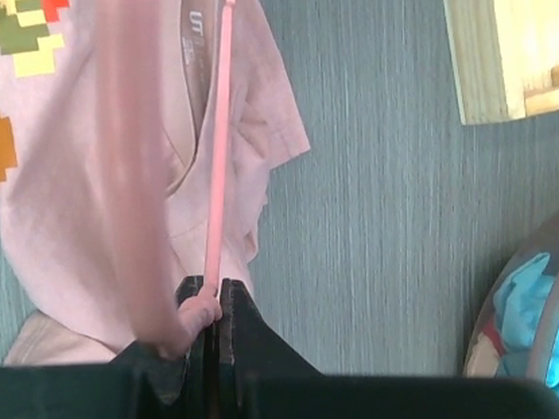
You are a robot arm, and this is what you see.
**Question:** Depth of the spot at pixel (313,350) from the viewer? In cm, please. Format: JSON
**Answer:** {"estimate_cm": 42.5}

**Question:** Estimate the distance between the camera and the spot at pixel (34,290). In cm, please. Format: JSON
**Answer:** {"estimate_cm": 29.7}

**Question:** the depth at the spot at pixel (288,272)? In cm, please. Format: JSON
**Answer:** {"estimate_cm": 41.1}

**Question:** How far is the spot at pixel (481,329) from where the picture was taken? In cm, please. Format: JSON
**Answer:** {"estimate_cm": 44.5}

**Question:** Estimate the distance between the camera and the spot at pixel (454,62). In cm, please. Format: JSON
**Answer:** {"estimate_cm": 44.6}

**Question:** At what distance from the camera does the spot at pixel (408,186) appear? In cm, please. Format: JSON
**Answer:** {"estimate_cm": 44.4}

**Question:** Not the pixel distance, the real one: how far is the spot at pixel (34,290) from the spot at pixel (346,81)? In cm, please. Format: JSON
**Answer:** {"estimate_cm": 27.1}

**Question:** Checking: how far is the spot at pixel (346,81) from my camera right now? In cm, please. Format: JSON
**Answer:** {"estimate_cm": 41.5}

